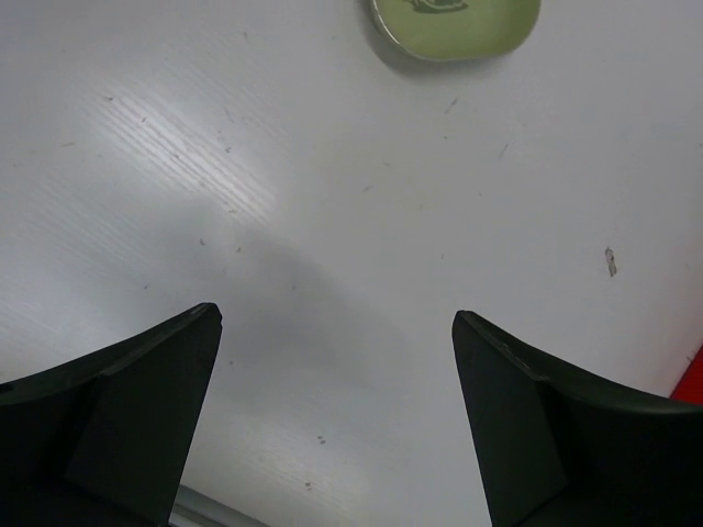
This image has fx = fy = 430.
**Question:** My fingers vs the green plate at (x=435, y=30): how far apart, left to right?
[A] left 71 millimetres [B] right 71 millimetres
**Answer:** [B]

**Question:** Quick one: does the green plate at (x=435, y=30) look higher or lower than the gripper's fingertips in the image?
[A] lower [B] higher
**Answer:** [B]

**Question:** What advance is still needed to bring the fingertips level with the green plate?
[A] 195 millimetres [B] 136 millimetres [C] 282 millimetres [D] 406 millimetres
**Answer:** [C]

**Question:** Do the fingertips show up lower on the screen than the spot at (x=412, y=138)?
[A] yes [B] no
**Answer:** [A]

